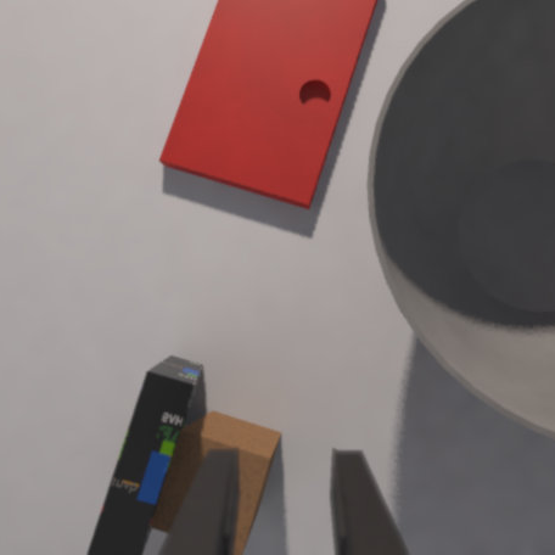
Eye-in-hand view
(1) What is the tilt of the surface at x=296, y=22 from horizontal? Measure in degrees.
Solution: 0
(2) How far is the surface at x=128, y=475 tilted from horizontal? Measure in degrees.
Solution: 10
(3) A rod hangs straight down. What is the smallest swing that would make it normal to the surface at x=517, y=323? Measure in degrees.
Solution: 44
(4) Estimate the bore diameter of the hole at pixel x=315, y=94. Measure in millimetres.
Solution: 19
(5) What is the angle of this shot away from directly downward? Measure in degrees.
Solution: 8
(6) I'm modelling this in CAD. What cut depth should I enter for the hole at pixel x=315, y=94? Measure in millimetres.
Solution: 6
